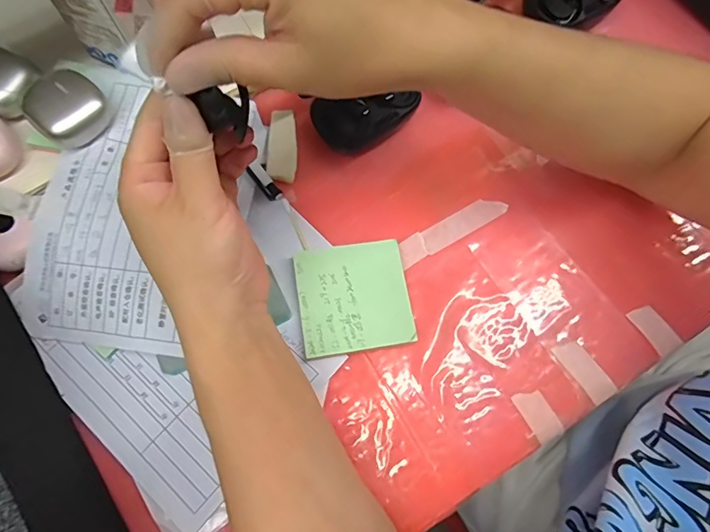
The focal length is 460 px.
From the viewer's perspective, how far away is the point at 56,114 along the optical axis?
12.68 inches

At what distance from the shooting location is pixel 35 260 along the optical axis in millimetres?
315

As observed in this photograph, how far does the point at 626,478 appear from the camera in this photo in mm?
245

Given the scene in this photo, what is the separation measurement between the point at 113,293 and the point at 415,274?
20.9 cm

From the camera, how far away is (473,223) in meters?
0.350

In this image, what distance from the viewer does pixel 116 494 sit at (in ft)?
0.938

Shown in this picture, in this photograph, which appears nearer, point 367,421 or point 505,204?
point 367,421

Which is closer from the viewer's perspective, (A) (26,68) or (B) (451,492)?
(B) (451,492)

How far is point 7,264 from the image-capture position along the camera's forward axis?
0.318 metres

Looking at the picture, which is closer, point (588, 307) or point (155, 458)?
point (155, 458)

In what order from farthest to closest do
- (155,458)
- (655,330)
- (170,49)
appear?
(655,330) → (155,458) → (170,49)

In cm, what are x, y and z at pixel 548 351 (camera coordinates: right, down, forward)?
(13.5, 6.0, 31.9)

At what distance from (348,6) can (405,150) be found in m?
0.181

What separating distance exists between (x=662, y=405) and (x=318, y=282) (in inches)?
8.83

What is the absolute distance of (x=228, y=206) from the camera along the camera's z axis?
22.8 centimetres

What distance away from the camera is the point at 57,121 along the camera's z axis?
12.59 inches

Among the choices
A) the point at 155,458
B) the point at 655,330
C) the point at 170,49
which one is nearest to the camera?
the point at 170,49

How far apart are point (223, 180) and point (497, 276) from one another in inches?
8.03

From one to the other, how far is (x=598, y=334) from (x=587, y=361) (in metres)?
0.022

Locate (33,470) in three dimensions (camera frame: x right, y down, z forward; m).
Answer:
(-0.166, 0.106, 0.236)

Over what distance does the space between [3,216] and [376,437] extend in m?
0.303

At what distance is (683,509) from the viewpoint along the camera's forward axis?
23.1 centimetres

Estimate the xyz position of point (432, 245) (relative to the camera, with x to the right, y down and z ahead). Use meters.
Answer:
(0.058, -0.016, 0.344)
